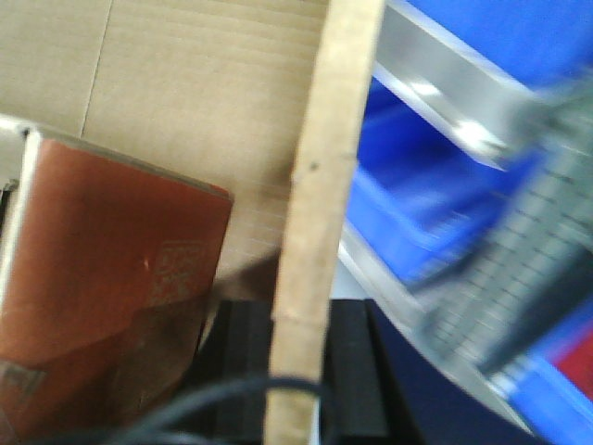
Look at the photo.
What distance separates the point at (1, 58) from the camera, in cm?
I'd estimate 29.7 centimeters.
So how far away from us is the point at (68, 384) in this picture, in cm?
The point at (68, 384) sits about 15.9 centimeters away.
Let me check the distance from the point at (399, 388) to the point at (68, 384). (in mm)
Looks like 130 millimeters.
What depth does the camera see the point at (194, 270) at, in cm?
It's 24.9 centimeters away.
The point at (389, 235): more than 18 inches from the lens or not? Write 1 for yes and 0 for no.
1
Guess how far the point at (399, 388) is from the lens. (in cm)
The depth is 7.7 centimeters.
